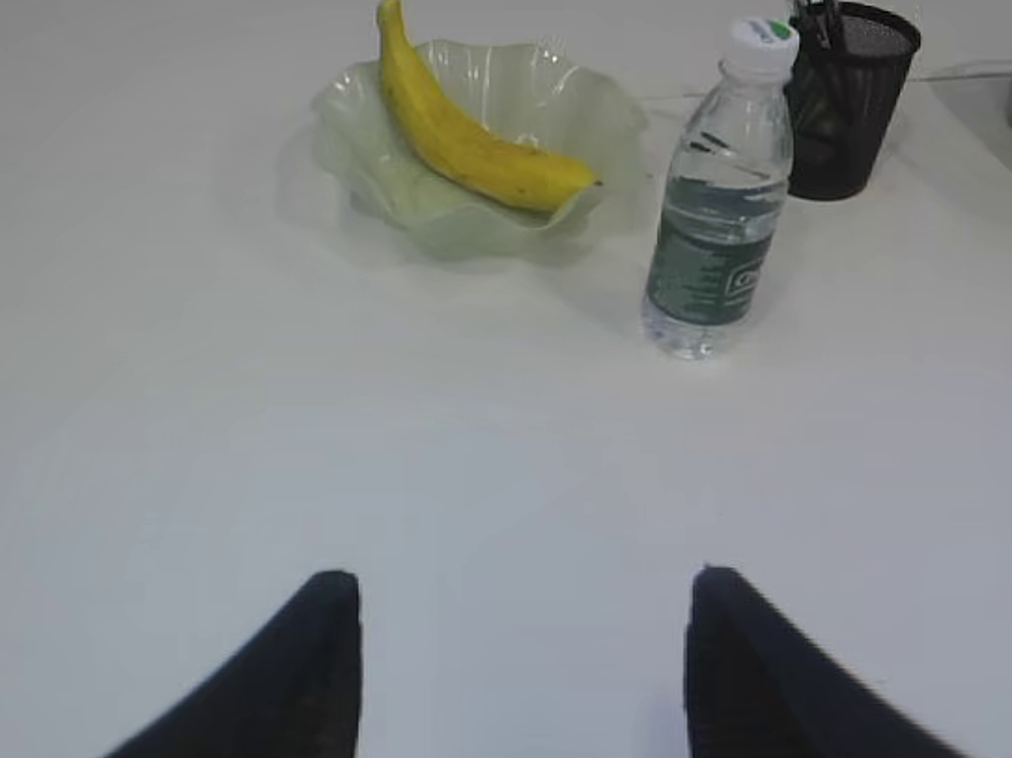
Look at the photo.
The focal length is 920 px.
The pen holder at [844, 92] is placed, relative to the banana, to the right in this shot.
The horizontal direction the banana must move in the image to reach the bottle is right.
